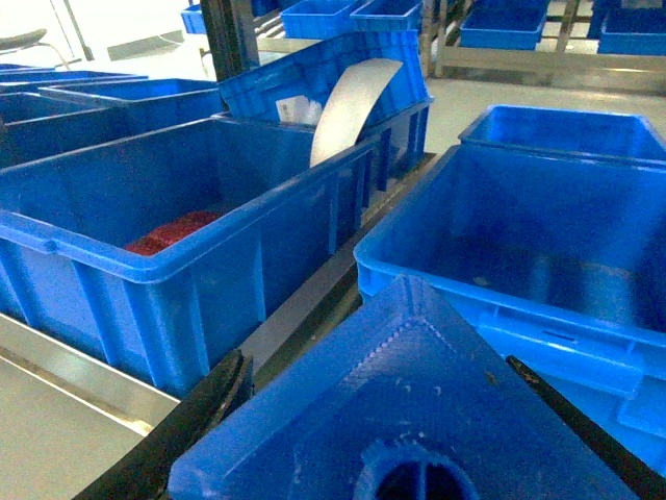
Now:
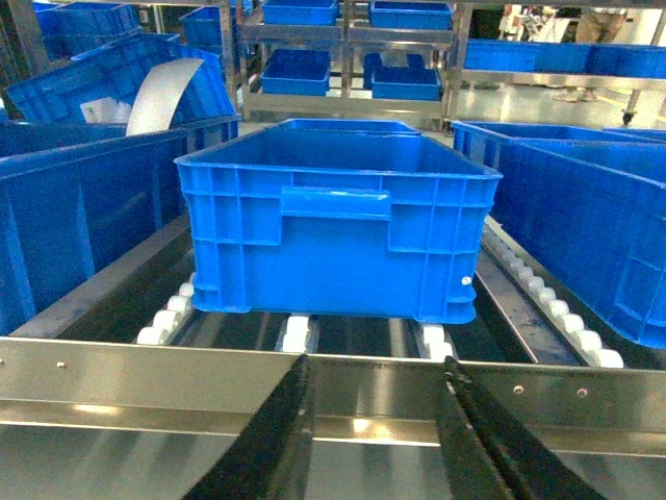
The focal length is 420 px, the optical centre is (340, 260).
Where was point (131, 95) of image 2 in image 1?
[323, 95]
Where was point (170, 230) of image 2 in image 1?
[342, 257]
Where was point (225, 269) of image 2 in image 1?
hidden
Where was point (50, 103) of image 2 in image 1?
[251, 100]
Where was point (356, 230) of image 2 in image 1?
[572, 385]
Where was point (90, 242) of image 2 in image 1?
[263, 289]
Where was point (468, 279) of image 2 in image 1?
out of view
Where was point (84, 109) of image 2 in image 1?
[279, 106]
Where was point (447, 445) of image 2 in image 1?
on the gripper
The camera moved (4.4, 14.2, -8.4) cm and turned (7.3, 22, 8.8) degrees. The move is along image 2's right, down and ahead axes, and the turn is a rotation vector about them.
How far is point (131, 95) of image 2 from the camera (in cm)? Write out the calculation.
In image 1: (323, 95)
Lens distortion: small
With the camera's turn undone = (323, 95) rotated by (-7.3, -22, -8.8) degrees = (131, 158)
Shift in y = 158 - 95 = 63 px
Pixels from centre = 158 - 260 = -102 px
Depth = (focal length * move down - pixels from centre * move ahead) / shift = (420 * 14.2 - (-102) * (-8.4)) / 63 = (5964 - 856.8) / 63 = 5107.2 / 63 = 81.1 cm
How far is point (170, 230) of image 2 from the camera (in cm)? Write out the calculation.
In image 1: (342, 257)
Lens distortion: small
With the camera's turn undone = (342, 257) rotated by (-7.3, -22, -8.8) degrees = (176, 326)
Shift in y = 326 - 230 = 96 px
Pixels from centre = 326 - 260 = 66 px
Depth = (focal length * move down - pixels from centre * move ahead) / shift = (420 * 14.2 - 66 * (-8.4)) / 96 = (5964 - (-554.4)) / 96 = 6518.4 / 96 = 67.9 cm
